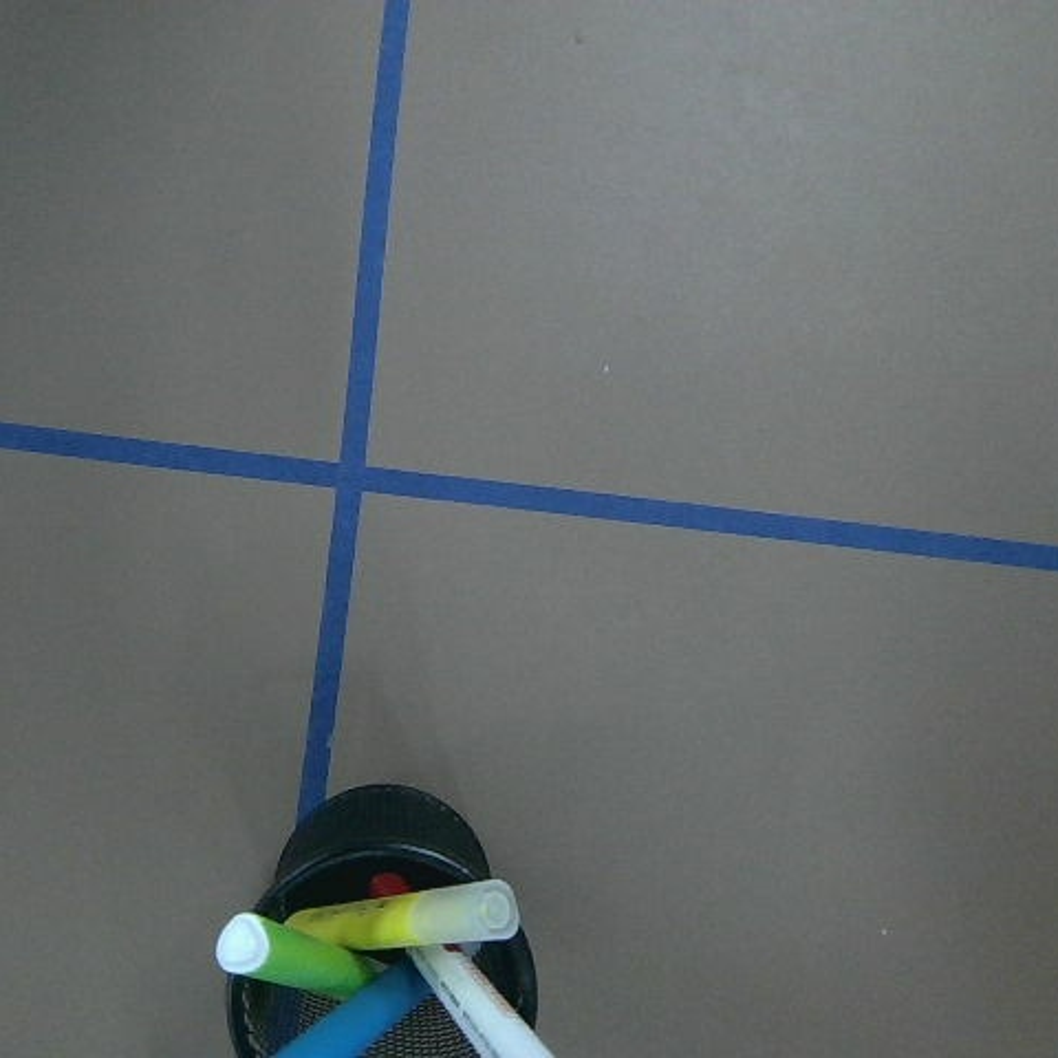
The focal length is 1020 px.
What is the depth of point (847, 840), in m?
0.396
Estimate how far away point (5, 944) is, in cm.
38.6
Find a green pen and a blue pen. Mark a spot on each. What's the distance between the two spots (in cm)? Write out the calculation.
Green pen: pixel (258, 948), depth ≈ 27.2 cm
Blue pen: pixel (378, 1008), depth ≈ 32.2 cm
Offset across the image ≈ 5.0 cm
Depth offset = 32.2 - 27.2 = 5.0 cm
Total distance = √(offset across the image² + depth offset²) = √(5.0² + 5.0²) = 7.1 cm
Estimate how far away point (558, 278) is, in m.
0.404
